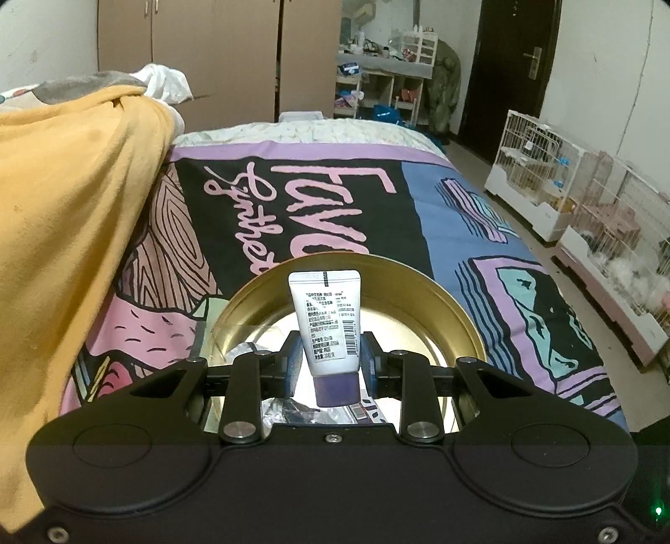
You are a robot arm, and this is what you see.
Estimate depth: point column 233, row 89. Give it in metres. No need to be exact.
about 1.73 m
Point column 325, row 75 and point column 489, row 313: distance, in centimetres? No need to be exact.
about 198 cm
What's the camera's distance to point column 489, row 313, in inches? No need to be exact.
about 16 in
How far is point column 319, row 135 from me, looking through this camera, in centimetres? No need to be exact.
about 79 cm
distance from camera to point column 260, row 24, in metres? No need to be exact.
about 1.49 m
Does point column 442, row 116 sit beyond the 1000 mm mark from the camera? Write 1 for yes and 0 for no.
1
